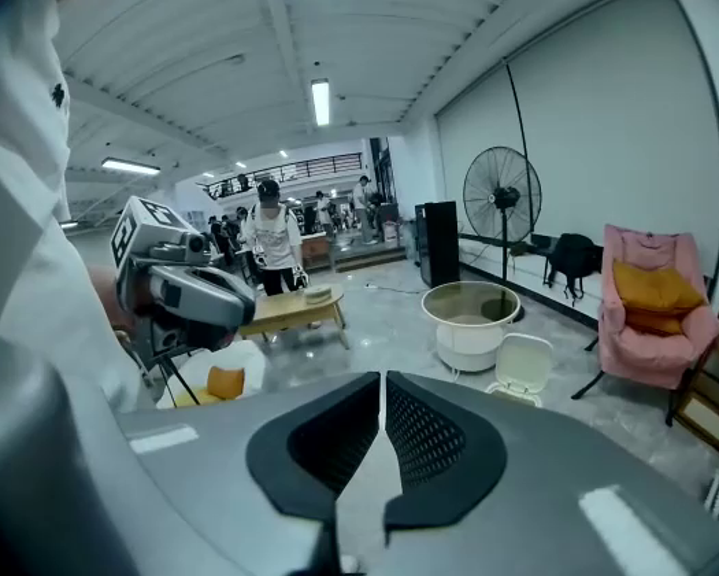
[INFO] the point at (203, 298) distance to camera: 0.148 m
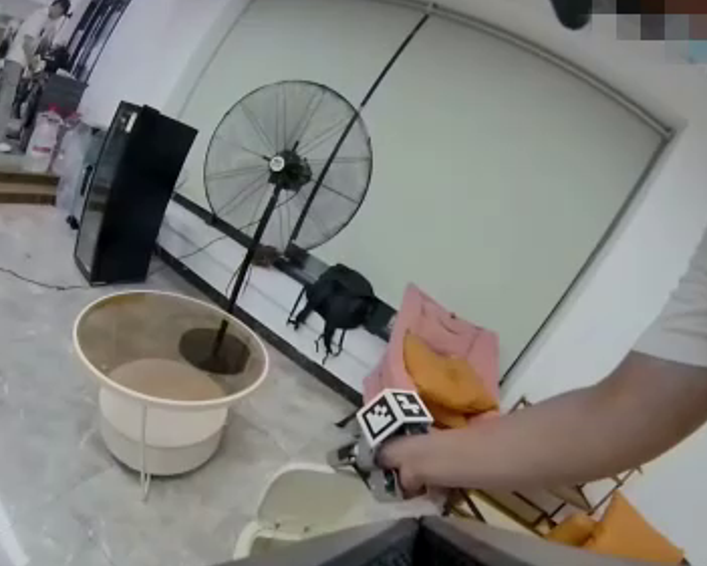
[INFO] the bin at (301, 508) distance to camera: 0.509 m
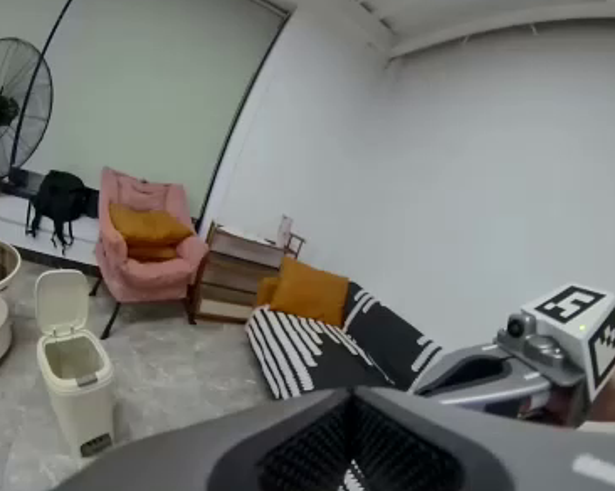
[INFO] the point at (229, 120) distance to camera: 2.084 m
